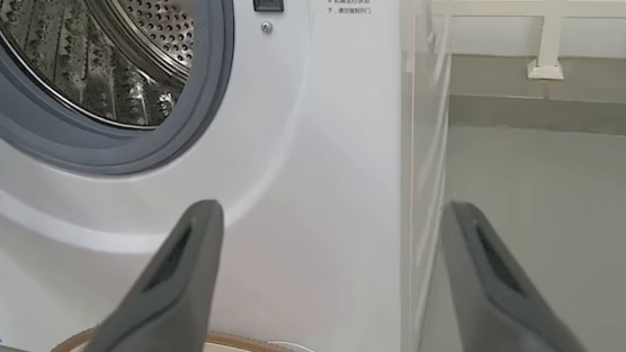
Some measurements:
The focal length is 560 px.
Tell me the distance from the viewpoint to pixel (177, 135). ~47.3 centimetres
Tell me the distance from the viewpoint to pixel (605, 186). ~99.0 centimetres
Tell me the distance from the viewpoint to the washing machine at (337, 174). ~42.7 centimetres
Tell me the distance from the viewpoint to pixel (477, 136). ~118.5 centimetres
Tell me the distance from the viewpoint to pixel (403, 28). ~36.6 centimetres
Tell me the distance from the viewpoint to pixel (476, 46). ~132.7 centimetres
